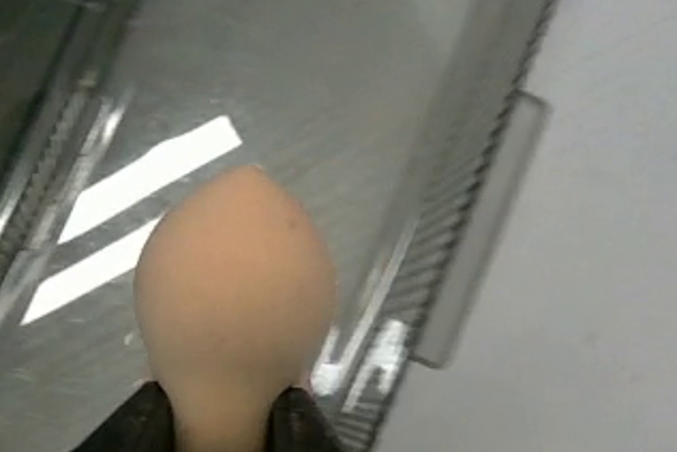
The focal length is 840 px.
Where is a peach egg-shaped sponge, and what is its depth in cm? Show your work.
Pixel: (232, 313)
Endpoints: (151, 364), (334, 313)
Size in the image = sqrt((334 - 151)^2 + (364 - 313)^2) = 190 px
Real size: about 3.1 cm
Distance from the camera = focal length * real size / size in the image = 840 * 3.1 / 190 = 13.7 cm
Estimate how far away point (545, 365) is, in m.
0.291
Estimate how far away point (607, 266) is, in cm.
29.6
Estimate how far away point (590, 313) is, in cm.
29.4
